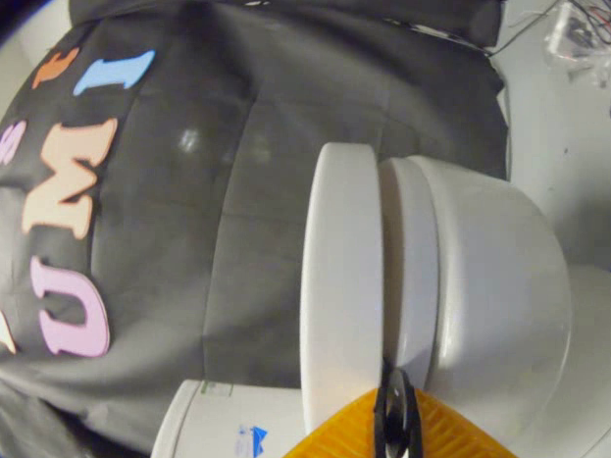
Question: The spot at column 227, row 416 — depth, in inches? Just the number.
Answer: 15.9

Question: Tell me the distance between the camera and the spot at column 575, row 92. [inches] Just the number.
Answer: 15.3

Question: which is deeper the spot at column 226, row 156 or the spot at column 435, row 447
Answer: spot at column 226, row 156

